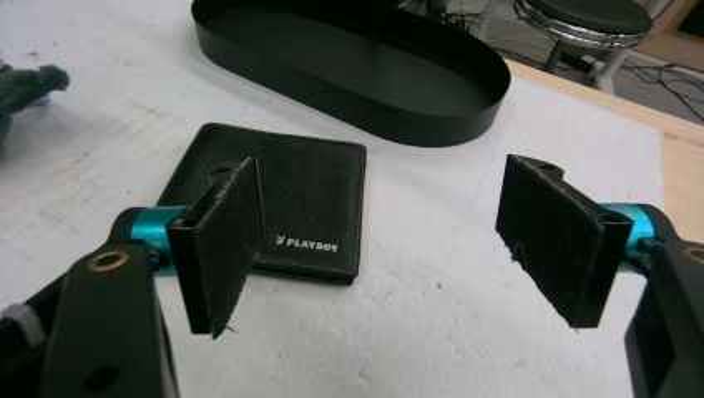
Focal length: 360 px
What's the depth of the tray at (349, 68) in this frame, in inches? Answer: 13.1 inches or so.
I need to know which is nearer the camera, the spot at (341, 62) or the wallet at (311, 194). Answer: The wallet at (311, 194) sits closer.
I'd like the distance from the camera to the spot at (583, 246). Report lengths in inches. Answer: It's about 3.1 inches away.
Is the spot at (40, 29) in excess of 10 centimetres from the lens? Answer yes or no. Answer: Yes.
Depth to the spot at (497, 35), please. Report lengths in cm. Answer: The camera is 191.7 centimetres from the spot at (497, 35).
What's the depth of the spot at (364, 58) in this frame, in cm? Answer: Its depth is about 34.6 centimetres.
